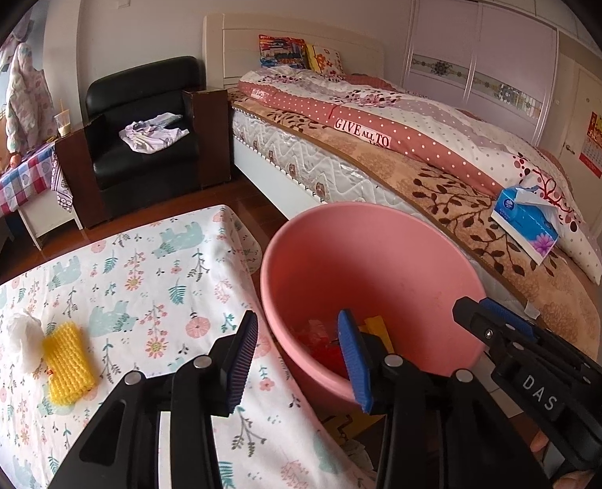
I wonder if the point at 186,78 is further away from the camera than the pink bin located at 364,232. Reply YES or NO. YES
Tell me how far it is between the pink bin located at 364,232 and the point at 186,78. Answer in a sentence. A string stretched from the pink bin located at 364,232 to the point at 186,78 would measure 163.3 cm.
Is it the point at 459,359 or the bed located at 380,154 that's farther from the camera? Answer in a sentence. Between the point at 459,359 and the bed located at 380,154, the more distant from the lens is the bed located at 380,154.
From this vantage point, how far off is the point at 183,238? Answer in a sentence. In camera coordinates, the point at 183,238 has a depth of 26.3 cm.
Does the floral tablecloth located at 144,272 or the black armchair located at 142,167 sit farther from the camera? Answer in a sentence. When the floral tablecloth located at 144,272 and the black armchair located at 142,167 are compared by camera distance, the farther is the black armchair.
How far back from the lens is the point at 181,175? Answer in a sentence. Measured from the camera, the point at 181,175 is 110.0 cm away.
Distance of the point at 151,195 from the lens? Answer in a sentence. By my estimate, the point at 151,195 is 106.2 cm from the camera.
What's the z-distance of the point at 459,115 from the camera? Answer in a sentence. The z-distance from the camera to the point at 459,115 is 49.0 cm.
